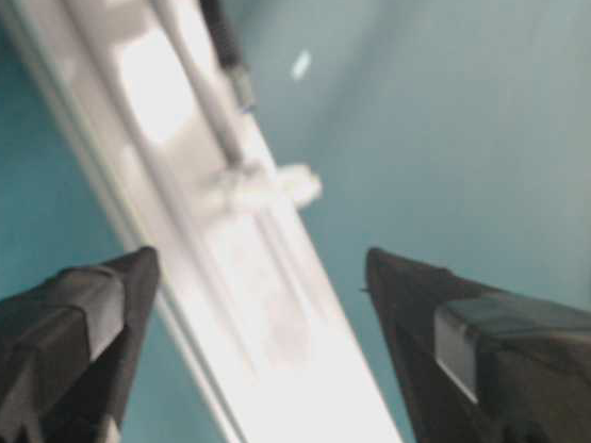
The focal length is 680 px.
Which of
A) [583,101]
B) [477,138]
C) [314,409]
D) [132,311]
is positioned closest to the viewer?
[132,311]

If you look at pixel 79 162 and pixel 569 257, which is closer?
pixel 79 162

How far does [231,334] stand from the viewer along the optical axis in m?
0.249

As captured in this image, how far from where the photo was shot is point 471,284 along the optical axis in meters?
0.129

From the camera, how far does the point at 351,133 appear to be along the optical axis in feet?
1.048

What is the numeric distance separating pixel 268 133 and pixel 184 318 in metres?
0.094

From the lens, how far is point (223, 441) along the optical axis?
27.1cm

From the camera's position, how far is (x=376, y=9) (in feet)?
1.090

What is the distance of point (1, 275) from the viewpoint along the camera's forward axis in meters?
0.231

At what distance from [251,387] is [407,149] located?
5.80 inches

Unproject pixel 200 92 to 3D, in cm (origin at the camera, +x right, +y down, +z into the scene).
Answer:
(-3.4, -4.7, 24.7)

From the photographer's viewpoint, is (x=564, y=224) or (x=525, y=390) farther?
(x=564, y=224)

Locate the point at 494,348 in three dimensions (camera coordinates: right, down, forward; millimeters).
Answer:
(29, 18, 99)

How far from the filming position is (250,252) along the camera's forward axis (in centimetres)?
25.5

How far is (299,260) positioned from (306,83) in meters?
0.088

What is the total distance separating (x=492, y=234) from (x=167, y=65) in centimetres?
20.6

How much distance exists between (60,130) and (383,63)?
0.532 feet

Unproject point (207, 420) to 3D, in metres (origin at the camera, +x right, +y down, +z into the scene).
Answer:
(-0.035, 0.079, 0.267)

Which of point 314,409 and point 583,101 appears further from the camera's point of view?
point 583,101

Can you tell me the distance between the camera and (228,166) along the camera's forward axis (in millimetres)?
250

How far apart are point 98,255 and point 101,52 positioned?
0.073 meters

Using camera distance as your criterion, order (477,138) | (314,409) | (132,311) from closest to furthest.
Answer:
(132,311)
(314,409)
(477,138)

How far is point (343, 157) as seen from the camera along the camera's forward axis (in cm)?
31.5
